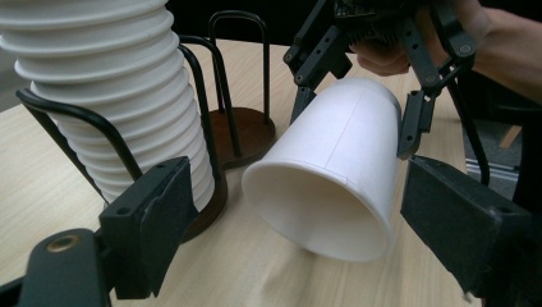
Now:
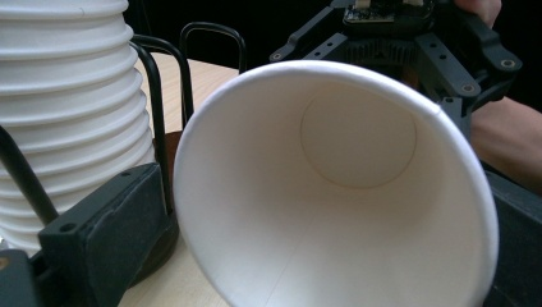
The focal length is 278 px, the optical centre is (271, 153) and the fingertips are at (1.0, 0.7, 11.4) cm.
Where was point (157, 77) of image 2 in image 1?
[199, 70]
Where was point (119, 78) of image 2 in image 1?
[174, 78]
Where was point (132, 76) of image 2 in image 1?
[182, 74]
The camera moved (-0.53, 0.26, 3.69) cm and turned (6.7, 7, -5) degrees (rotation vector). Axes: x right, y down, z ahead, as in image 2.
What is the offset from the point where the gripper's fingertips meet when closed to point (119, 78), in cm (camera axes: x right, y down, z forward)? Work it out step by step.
Match in image 1: (174, 78)
Lens distortion: small
Corrected for the turn = (174, 78) rotated by (-6.7, -7, 5) degrees = (143, 99)
Parallax in x = 143 - 119 = 24 px
Pixels from centre = 143 - 271 = -128 px
Depth = (focal length · move right - pixels from centre · move ahead) / parallax = (278 · (-0.53) - (-128) · 3.69) / 24 = (-147.34 - (-472.32)) / 24 = 324.98 / 24 = 13.5 cm
Right of the camera = (x - centre x) · depth / focal length = (119 - 271) · 13.5 / 278 = -7.4 cm
Down from the camera = (y - centre y) · depth / focal length = (78 - 153) · 13.5 / 278 = -3.6 cm
Offset = (right, down, depth) - fingertips = (-7.4, -3.6, 13.5) - (1.0, 0.7, 11.4) = (-8.4, -4.3, 2.1) cm
If I closed now, would that point be between the fingertips? no
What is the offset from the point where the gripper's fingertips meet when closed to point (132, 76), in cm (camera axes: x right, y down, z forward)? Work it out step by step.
Match in image 1: (182, 74)
Lens distortion: small, but the parallax is too slight for a reliable depth
Depth by eye ≈ 14.2 cm
Right of the camera = (x - centre x) · depth / focal length = (132 - 271) · 14.2 / 278 = -7.1 cm
Down from the camera = (y - centre y) · depth / focal length = (76 - 153) · 14.2 / 278 = -3.9 cm
Offset = (right, down, depth) - fingertips = (-7.1, -3.9, 14.2) - (1.0, 0.7, 11.4) = (-8.1, -4.6, 2.8) cm
If I closed now, would that point be between the fingertips? no
